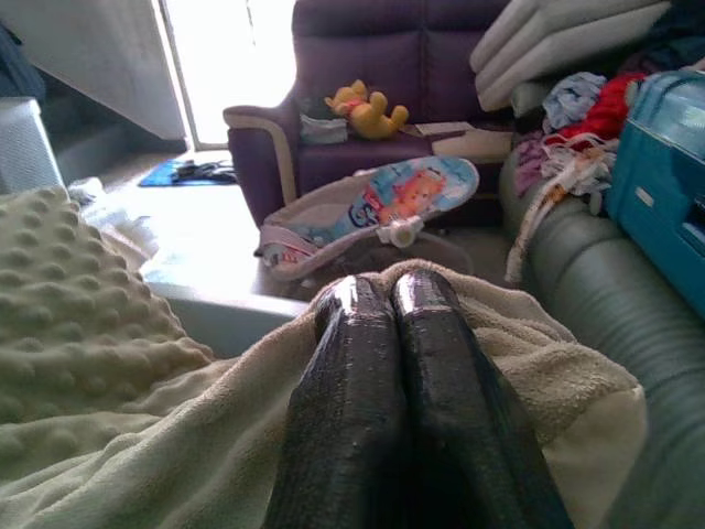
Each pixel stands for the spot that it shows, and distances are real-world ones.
The distance separating point (42,408) and point (369,276) is roughly 18.0 cm.
Seen from the camera, point (107,375) lies at a depth of 22.0 cm.
Comparing how far point (369,276) and point (596,149) are from the camera, the nearer is point (369,276).
For point (470,343) versus point (42,408), closer to the camera is point (470,343).
Point (281,252) is at a depth of 125.8 cm.
Straight-line distance, point (470,343) to point (375,212): 133.6 cm.
